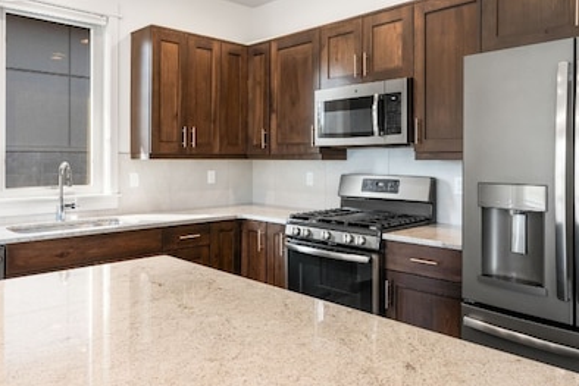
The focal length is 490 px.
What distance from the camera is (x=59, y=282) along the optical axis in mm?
1585

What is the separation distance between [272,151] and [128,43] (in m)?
1.41

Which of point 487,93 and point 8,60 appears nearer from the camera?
point 487,93

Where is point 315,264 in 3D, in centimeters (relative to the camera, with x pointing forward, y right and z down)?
(316, 17, 46)

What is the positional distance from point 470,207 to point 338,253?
0.97 m

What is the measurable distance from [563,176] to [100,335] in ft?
5.67

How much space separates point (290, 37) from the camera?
12.3ft

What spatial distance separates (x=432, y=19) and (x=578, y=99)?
1269mm

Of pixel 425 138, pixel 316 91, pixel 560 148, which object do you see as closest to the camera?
pixel 560 148

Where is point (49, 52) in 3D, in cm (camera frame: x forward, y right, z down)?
(343, -173, -102)

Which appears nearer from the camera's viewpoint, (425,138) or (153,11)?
(425,138)

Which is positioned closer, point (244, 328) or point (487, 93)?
point (244, 328)

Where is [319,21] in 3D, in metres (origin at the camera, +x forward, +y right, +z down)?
(3.98, 0.25, -1.44)

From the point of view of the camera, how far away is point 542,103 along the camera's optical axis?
1.97 meters

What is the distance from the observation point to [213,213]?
3.81m

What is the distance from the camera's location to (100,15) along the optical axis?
3541 millimetres

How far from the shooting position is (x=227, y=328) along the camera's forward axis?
3.86ft

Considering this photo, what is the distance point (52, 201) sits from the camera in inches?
134

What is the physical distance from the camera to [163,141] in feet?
11.7

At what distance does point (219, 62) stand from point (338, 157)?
1.24 m

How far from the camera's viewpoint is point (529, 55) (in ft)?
6.60

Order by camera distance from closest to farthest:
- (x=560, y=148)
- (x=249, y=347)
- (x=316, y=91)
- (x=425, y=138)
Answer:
(x=249, y=347), (x=560, y=148), (x=425, y=138), (x=316, y=91)

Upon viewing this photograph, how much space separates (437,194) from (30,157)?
9.25ft
